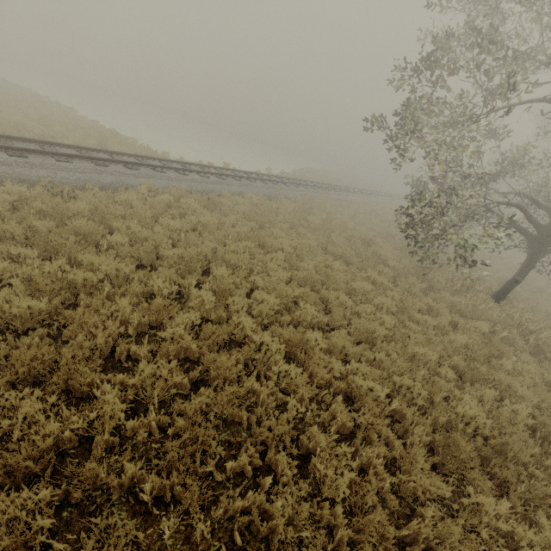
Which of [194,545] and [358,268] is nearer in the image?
[194,545]

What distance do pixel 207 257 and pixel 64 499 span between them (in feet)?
17.2

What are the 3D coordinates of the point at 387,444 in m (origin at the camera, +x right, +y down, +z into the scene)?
(1.85, 2.78, 4.53)

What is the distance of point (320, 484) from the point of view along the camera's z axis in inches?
145

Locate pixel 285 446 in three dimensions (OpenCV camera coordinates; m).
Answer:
(0.14, 2.48, 3.99)

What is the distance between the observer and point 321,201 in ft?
63.6

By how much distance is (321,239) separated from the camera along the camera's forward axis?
1148 centimetres

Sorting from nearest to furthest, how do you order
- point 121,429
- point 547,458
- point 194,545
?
point 194,545 < point 121,429 < point 547,458

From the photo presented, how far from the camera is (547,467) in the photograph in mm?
4703

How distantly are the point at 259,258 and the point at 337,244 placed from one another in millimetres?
5174

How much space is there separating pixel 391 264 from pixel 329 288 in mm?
4892

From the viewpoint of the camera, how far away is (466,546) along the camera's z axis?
127 inches

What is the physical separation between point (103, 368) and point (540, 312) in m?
16.2

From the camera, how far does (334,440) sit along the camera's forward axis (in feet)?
14.1

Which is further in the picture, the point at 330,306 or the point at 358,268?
the point at 358,268

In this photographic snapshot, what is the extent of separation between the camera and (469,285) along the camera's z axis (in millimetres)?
11883

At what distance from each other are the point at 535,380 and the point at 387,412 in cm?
532

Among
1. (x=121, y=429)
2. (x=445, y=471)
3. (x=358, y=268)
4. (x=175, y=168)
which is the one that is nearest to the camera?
(x=121, y=429)

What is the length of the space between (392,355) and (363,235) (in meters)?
9.14

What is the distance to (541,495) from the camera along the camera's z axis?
4051 mm

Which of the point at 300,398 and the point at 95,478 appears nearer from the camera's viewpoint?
the point at 95,478
